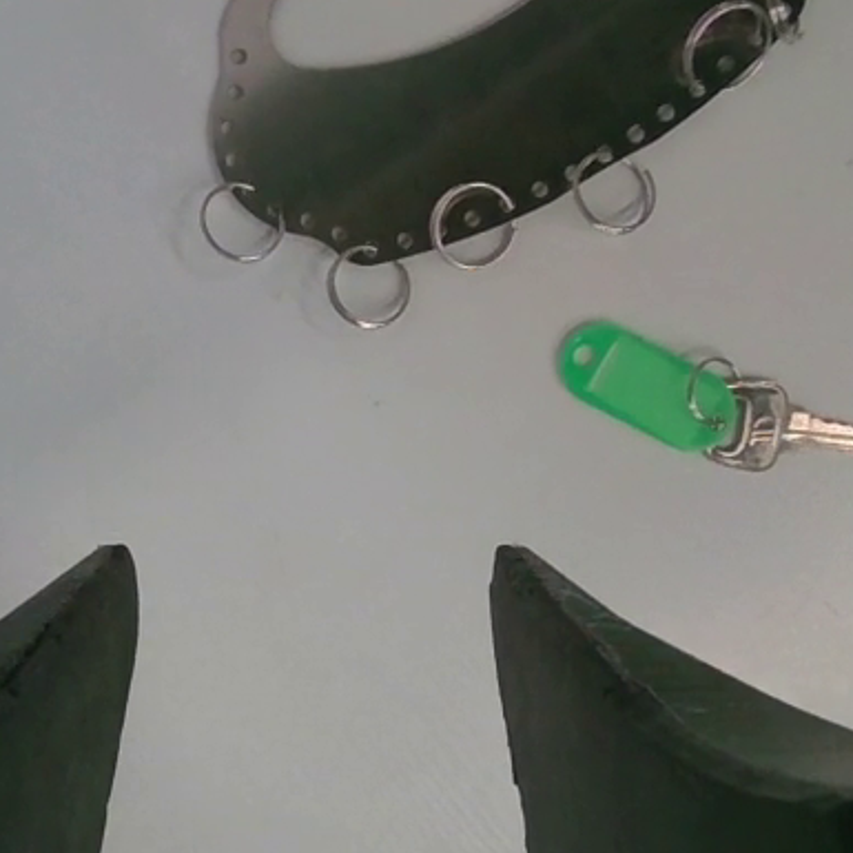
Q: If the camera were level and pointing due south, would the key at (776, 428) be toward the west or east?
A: west
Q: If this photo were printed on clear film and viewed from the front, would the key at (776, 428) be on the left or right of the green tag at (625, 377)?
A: right
